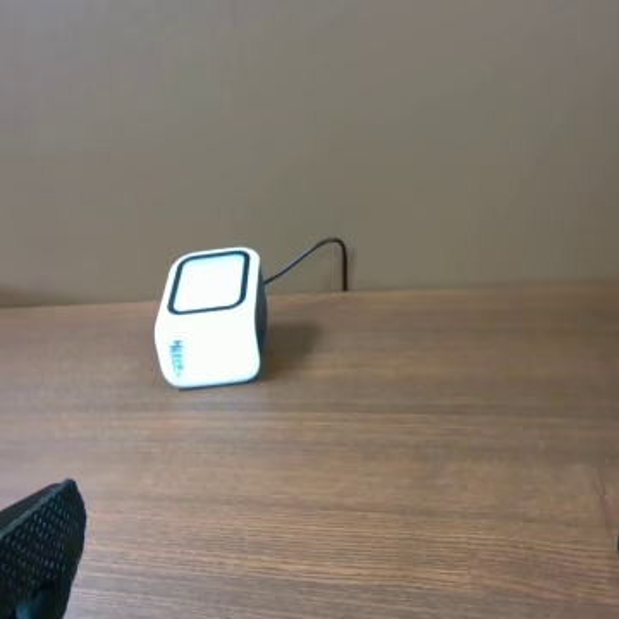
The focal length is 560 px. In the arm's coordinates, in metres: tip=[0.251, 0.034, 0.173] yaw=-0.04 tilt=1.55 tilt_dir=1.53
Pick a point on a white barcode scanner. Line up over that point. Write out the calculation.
White barcode scanner: at (210, 324)
Spot straight below the gripper: below the picture
Offset right in the picture ≈ -0.139 m
Offset up in the picture ≈ 0.357 m
Picture right, in the arm's axes = (cos(yaw), sin(yaw)) = (cos(-0.04), sin(-0.04)) = (0.999, -0.040)
Picture up, in the arm's axes = (-sin(yaw), cos(yaw)) = (0.040, 0.999)
Move = offset right × picture right + offset up × picture up = -0.139 × (0.999, -0.040) + 0.357 × (0.040, 0.999) = (-0.125, 0.362) m
New position = tip + move = (0.251, 0.034) + (-0.125, 0.362) = (0.126, 0.396) m
Length of the move = √((-0.125)² + 0.362²) = 0.383 m
Lined up already (within 0.02 m)? 0.383 ≥ 0.02, so no
